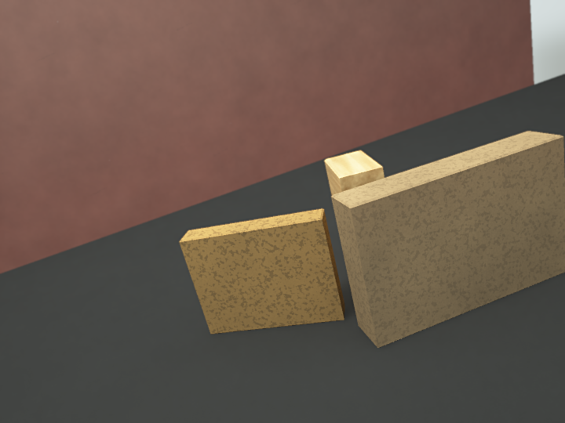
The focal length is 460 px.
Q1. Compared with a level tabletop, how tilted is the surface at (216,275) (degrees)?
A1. 90°

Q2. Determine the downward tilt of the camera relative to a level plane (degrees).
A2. 20°

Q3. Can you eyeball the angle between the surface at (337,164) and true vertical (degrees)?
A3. 90°

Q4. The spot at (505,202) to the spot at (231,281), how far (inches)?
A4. 5.6in

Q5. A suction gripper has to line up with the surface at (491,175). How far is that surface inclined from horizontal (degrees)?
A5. 90°

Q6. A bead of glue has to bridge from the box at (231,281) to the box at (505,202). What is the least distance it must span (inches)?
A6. 0.4in

